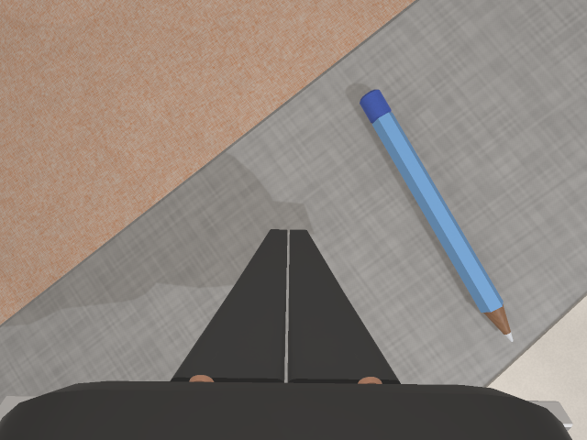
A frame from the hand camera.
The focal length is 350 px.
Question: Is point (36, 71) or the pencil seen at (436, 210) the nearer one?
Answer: the pencil seen at (436, 210)

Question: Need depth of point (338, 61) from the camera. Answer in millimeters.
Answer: about 171 mm

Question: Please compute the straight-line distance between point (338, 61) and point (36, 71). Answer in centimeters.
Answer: about 114.5 cm

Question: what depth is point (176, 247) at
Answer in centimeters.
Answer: about 17.9 cm

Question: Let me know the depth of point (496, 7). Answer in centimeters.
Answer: about 16.2 cm

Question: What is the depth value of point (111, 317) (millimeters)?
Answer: about 183 mm

